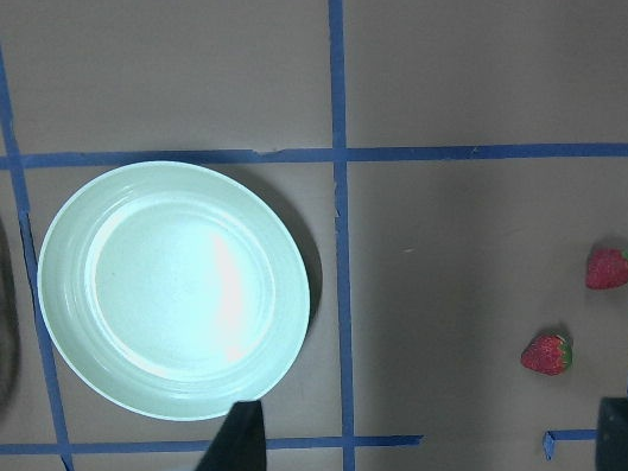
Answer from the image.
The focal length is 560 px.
To get the pale mint-green plate @ x=172, y=282 to the strawberry @ x=547, y=356, which way does it have to go in the frame: down or up?
down
From the camera's view, is my hand to the right of the strawberry @ x=547, y=356? (yes/no)
no
If the robot's other arm moved the pale mint-green plate @ x=172, y=282 into line with this gripper, toward which side of the image would it move it?
right
